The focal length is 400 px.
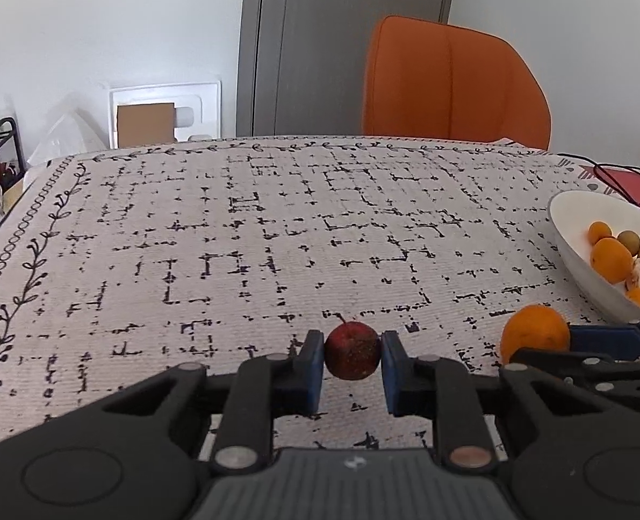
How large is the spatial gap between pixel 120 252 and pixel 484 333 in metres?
0.245

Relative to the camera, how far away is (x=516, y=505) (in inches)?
1.80

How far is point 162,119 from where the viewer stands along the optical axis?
1.437 metres

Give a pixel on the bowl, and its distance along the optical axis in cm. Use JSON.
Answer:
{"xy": [574, 215], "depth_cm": 31.2}

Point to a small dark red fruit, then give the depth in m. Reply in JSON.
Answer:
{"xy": [352, 349], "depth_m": 0.137}

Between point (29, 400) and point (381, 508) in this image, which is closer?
point (381, 508)

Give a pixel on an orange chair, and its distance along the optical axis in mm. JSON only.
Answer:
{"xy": [453, 83], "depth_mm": 750}

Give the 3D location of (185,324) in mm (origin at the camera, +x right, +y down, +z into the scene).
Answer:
(-73, 35, 207)

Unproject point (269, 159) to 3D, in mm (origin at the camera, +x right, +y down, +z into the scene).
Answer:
(-52, -100, 392)

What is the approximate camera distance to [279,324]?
0.215 meters

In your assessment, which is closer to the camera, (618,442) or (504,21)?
(618,442)

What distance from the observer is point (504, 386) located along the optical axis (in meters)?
0.088

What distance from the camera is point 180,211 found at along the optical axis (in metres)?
0.300

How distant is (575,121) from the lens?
0.972 m

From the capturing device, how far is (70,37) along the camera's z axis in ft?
3.838

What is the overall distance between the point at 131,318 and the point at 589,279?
0.291m

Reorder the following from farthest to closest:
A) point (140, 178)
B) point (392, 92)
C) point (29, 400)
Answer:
point (392, 92)
point (140, 178)
point (29, 400)

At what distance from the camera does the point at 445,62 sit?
2.370 ft

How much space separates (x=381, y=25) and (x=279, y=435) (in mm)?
710

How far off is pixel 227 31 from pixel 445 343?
5.022 feet
